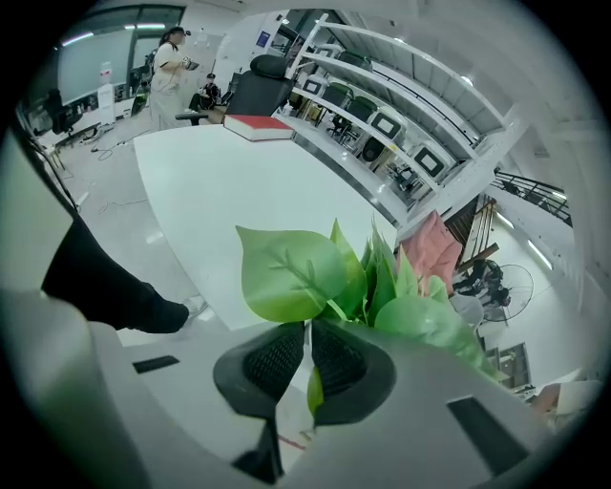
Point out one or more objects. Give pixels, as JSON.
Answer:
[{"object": "leaves", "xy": [295, 272]}]

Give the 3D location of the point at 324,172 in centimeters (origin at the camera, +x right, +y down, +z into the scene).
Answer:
(6.1, -29.0, 53.0)

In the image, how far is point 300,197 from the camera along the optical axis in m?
0.370

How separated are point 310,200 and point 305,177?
0.115 m

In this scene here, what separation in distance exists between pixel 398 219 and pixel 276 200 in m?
1.307

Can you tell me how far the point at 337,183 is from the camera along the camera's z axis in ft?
1.709

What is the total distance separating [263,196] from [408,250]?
150.0 cm

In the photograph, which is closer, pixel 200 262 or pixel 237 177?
pixel 200 262

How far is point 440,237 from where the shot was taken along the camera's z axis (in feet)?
4.330

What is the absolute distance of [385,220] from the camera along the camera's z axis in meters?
0.542

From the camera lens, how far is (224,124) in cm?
41.4

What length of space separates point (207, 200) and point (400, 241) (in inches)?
76.06

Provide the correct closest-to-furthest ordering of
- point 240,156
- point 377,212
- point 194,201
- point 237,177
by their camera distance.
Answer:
point 194,201, point 237,177, point 240,156, point 377,212

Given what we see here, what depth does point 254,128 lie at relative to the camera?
15.61 inches

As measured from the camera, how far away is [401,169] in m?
4.594

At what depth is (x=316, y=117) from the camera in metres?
3.903

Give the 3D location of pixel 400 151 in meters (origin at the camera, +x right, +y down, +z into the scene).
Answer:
(0.757, -0.779, 0.941)

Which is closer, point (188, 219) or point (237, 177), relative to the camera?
point (188, 219)
